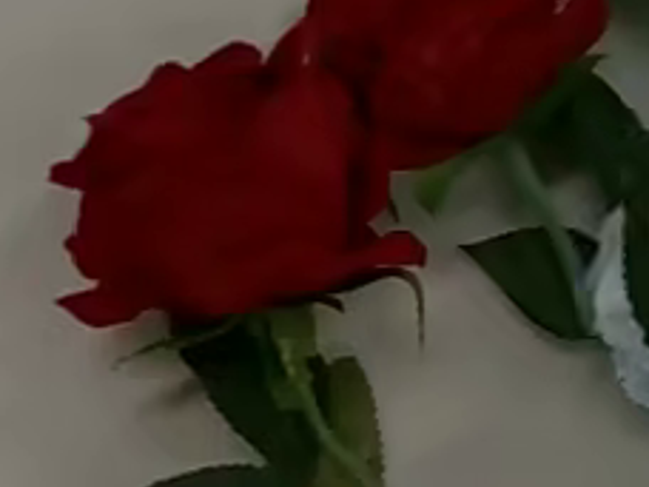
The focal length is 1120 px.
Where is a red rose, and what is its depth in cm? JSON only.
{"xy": [231, 180], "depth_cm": 25.0}
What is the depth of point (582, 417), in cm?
33.1
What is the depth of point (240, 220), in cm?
25.3
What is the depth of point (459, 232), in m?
0.333
